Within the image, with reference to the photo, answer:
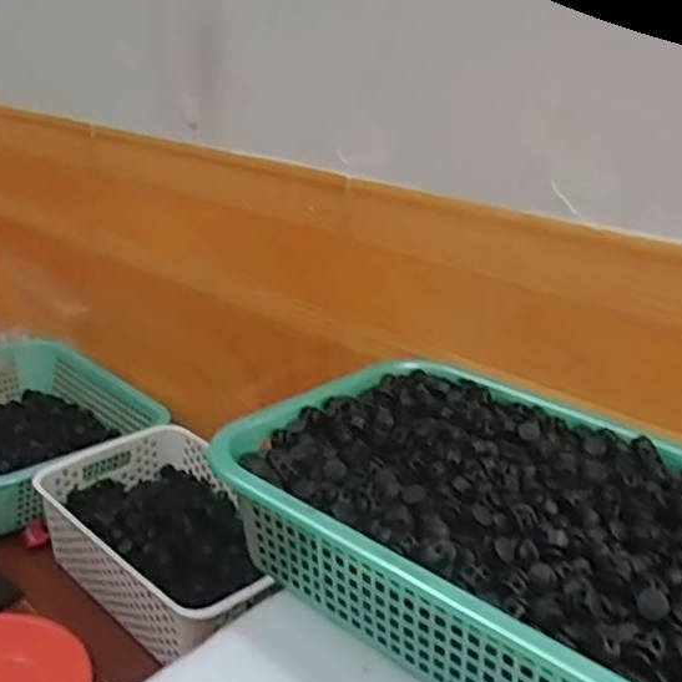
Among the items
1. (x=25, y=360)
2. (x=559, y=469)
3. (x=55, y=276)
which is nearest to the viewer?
(x=559, y=469)

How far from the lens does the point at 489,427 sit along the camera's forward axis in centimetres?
63.1

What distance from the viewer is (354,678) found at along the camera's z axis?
458 millimetres

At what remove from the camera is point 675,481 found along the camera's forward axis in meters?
0.553

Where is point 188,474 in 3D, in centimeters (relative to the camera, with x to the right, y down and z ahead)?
(-20.0, 17.6, 97.6)

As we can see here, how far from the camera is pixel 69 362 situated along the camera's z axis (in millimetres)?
1271

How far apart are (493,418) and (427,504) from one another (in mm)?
152

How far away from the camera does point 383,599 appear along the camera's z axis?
0.464 metres

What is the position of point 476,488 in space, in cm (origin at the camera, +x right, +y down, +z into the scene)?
(10.0, 10.8, 55.6)

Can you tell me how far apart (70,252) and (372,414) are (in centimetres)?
97.9

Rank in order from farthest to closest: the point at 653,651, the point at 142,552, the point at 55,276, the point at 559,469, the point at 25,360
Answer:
the point at 55,276 → the point at 25,360 → the point at 142,552 → the point at 559,469 → the point at 653,651

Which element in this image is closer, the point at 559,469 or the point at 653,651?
the point at 653,651

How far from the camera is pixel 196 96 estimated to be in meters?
0.916

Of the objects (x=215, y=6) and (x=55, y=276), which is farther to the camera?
(x=55, y=276)

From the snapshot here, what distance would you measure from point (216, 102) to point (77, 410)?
0.527 metres

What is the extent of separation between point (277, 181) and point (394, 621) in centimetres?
55.6

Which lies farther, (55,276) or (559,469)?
(55,276)

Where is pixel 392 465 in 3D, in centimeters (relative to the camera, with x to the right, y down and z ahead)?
(3.9, 9.6, 57.7)

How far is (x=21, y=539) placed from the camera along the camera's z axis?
0.906m

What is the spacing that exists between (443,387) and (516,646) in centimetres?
29.4

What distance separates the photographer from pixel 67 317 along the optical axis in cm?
144.7

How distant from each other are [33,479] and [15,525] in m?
0.102

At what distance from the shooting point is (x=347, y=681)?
1.498ft
